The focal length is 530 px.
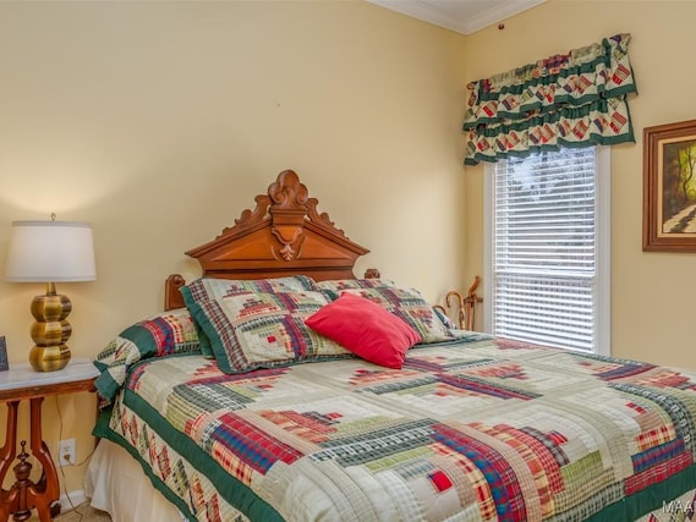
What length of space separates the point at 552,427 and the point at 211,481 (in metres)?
0.96

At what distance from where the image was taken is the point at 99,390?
7.15 feet

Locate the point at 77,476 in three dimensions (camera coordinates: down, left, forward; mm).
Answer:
(1028, 1291, 2512)

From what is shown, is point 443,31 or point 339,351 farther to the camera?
point 443,31

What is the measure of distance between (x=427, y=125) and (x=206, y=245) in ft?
6.38

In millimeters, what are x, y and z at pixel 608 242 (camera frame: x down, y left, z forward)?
(-113, -1604, 3229)

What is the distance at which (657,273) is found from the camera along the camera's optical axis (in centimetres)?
300

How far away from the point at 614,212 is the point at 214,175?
7.84 feet

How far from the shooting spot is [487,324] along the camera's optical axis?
398cm

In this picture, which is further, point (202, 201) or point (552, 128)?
point (552, 128)

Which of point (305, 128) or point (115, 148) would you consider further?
point (305, 128)

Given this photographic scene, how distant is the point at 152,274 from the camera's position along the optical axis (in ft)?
8.94

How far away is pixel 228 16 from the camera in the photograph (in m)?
2.95

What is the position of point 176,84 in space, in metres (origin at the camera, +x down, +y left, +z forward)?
(-0.94, 0.91, 2.79)

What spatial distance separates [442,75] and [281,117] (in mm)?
1463

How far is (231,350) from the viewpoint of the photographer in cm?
218

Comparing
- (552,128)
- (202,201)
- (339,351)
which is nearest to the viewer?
(339,351)

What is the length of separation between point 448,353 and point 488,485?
4.26 feet

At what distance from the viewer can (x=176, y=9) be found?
279 centimetres

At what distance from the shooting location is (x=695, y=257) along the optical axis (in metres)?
2.84

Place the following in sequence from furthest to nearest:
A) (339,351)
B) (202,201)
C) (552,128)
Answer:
(552,128) > (202,201) > (339,351)

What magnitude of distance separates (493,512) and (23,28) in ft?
8.86

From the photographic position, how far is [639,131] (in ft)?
10.0
